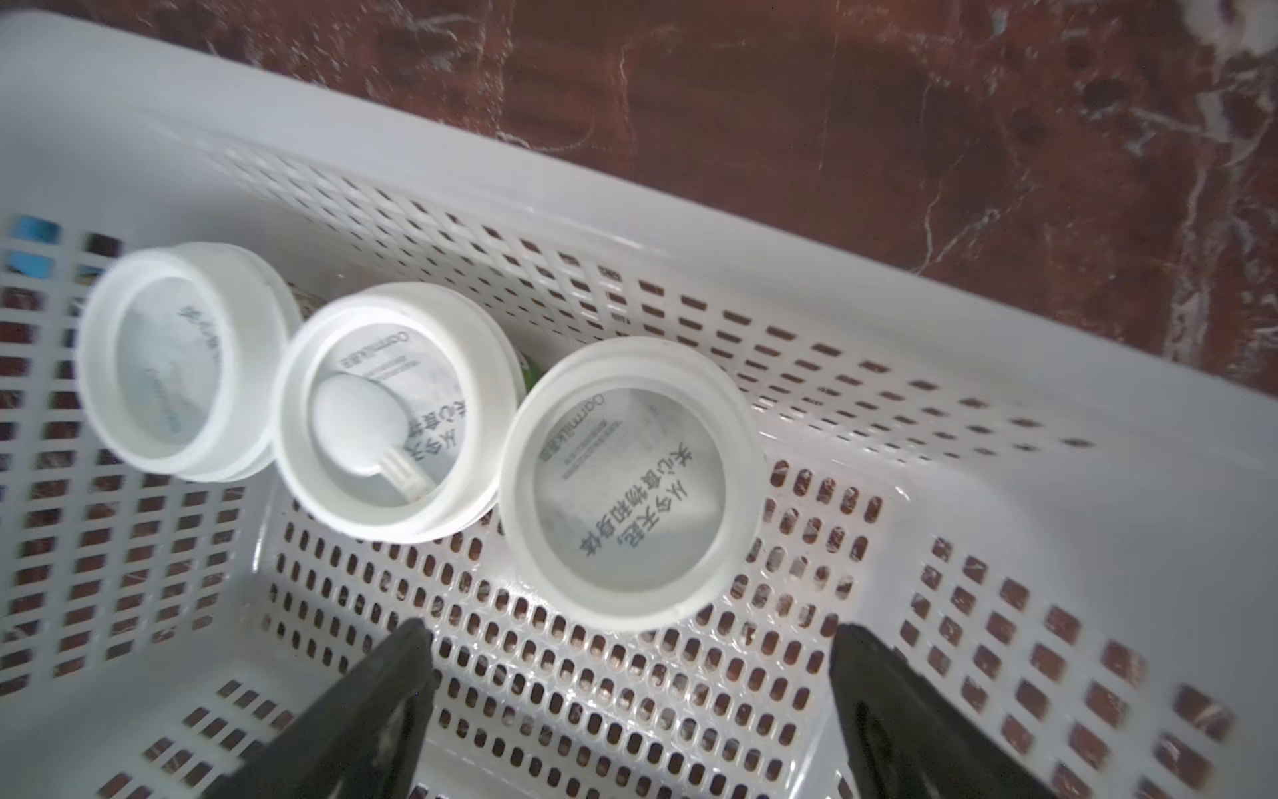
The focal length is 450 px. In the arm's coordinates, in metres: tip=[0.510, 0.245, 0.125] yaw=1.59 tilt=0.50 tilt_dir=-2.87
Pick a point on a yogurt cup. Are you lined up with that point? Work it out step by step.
Yogurt cup: pixel (621, 485)
Going straight down, the gripper lands at: (641, 607)
Gap right in the image ≈ -0.006 m
Gap up in the image ≈ 0.028 m
Image right, in the arm's axes = (cos(yaw), sin(yaw)) = (cos(1.59), sin(1.59)) = (-0.019, 1.000)
Image up, in the arm's axes = (-sin(yaw), cos(yaw)) = (-1.000, -0.019)
Move = gap right · image right + gap up · image up = -0.006 · (-0.019, 1.000) + 0.028 · (-1.000, -0.019) = (-0.028, -0.007) m
New position = tip + move = (0.510, 0.245) + (-0.028, -0.007) = (0.482, 0.238) m
Length of the move = √((-0.028)² + (-0.007)²) = 0.029 m
Lined up (within 0.02 m)? 0.029 ≥ 0.02, so no
